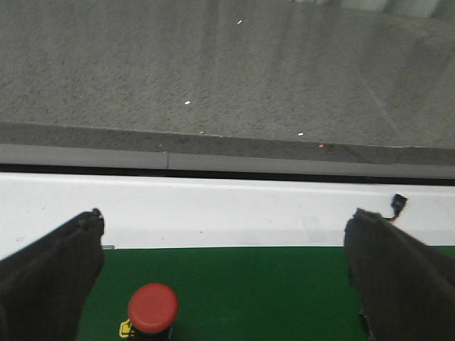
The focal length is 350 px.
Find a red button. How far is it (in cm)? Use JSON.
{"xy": [153, 305], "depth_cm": 25.1}
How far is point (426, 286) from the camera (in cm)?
6.9
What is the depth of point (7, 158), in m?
0.520
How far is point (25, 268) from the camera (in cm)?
6.8
